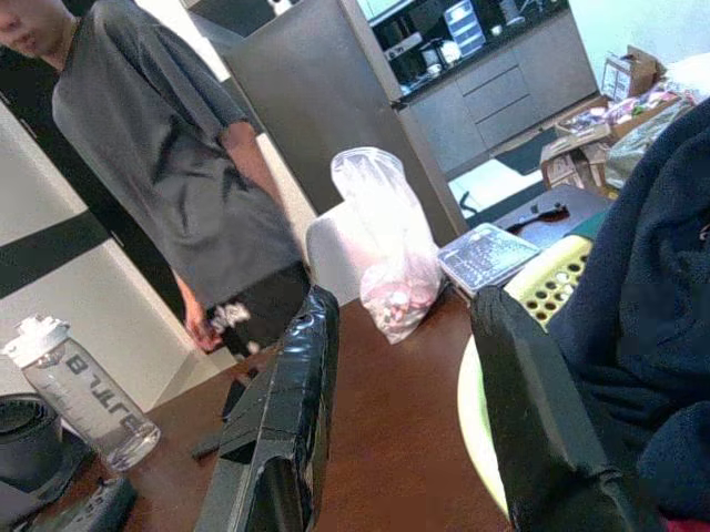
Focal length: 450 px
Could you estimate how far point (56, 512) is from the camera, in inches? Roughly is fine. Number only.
24
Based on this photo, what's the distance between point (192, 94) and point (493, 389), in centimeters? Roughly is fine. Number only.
91
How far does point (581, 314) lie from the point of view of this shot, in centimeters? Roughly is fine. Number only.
22
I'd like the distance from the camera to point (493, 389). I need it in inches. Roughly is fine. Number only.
3
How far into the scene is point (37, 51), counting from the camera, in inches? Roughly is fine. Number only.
35
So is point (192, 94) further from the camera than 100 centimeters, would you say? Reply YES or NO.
NO
